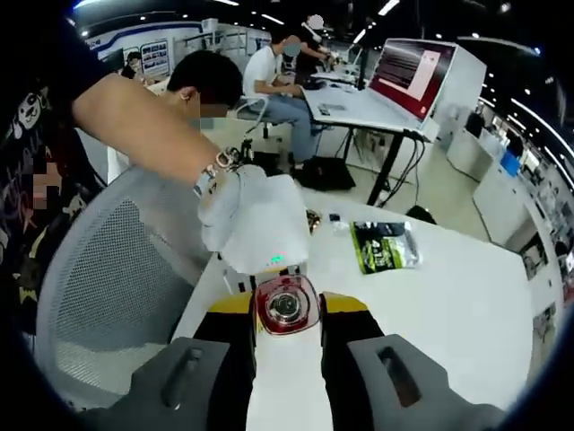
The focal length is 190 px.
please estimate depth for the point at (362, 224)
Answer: 368 mm
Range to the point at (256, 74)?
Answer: 1181 mm
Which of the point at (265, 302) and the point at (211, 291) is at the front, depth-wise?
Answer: the point at (265, 302)
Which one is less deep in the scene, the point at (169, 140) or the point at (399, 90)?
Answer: the point at (169, 140)
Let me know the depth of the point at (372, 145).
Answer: 1895 mm
